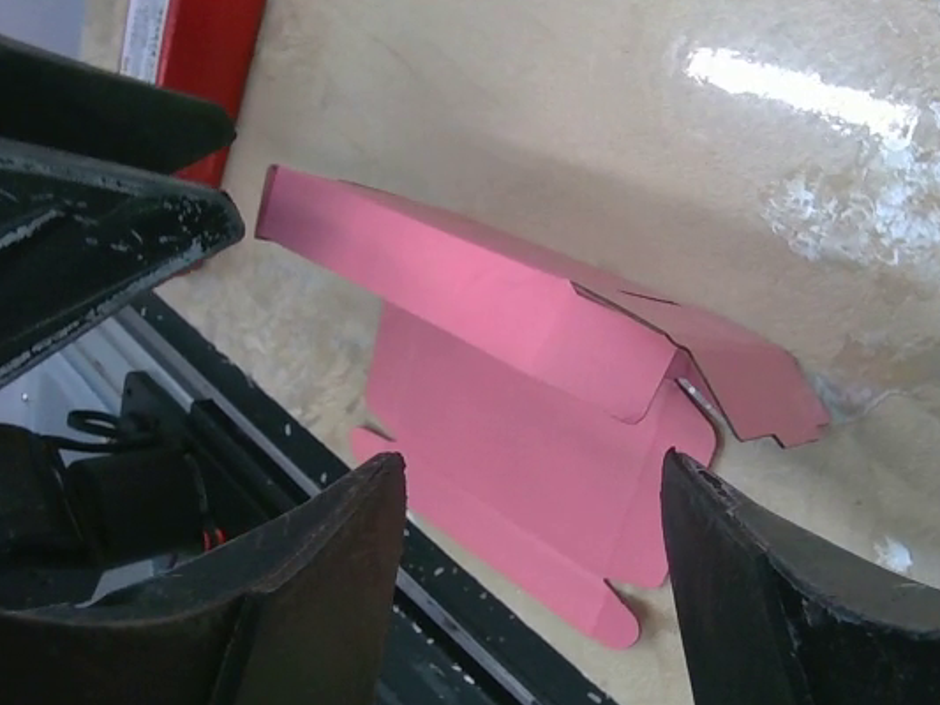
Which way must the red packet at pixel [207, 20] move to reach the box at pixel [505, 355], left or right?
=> Right
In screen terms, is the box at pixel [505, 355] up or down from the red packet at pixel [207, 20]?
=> Down
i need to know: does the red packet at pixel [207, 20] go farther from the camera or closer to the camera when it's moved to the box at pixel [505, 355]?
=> Closer
